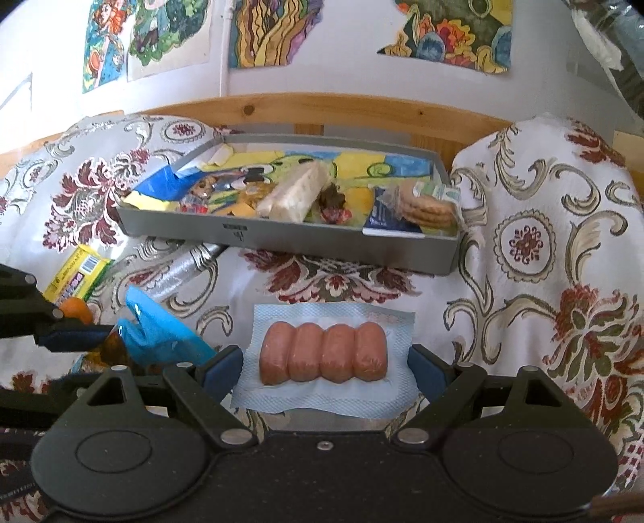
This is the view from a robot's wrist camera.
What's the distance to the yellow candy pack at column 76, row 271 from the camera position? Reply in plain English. 24 centimeters from the camera.
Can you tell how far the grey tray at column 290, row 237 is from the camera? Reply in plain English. 24 centimeters from the camera.
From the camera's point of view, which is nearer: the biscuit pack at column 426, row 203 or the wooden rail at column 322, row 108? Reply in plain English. The biscuit pack is closest.
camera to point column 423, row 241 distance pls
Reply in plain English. Roughly 21 centimeters.
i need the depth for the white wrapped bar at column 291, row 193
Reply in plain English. 26 centimeters.
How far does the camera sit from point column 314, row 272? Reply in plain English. 24 centimeters.
